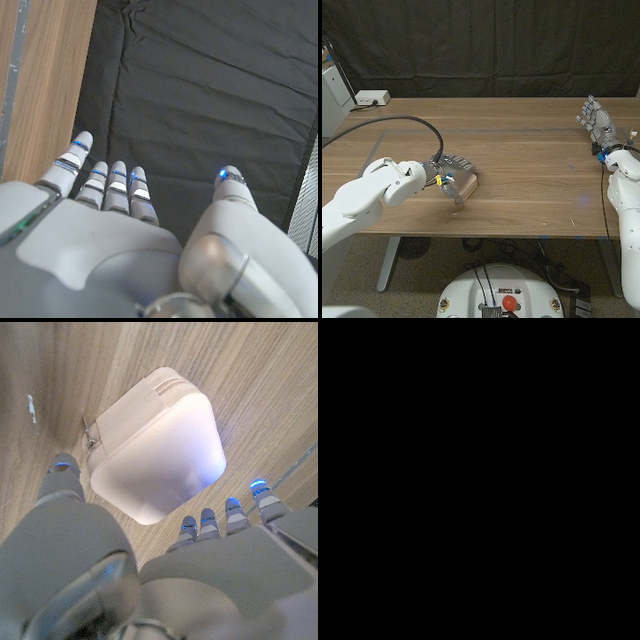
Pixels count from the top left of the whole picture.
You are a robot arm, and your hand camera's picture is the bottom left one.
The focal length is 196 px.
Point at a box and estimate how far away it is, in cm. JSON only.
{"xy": [156, 444], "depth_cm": 13.6}
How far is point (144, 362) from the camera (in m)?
0.15
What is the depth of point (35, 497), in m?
0.19
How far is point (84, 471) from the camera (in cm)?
19.2
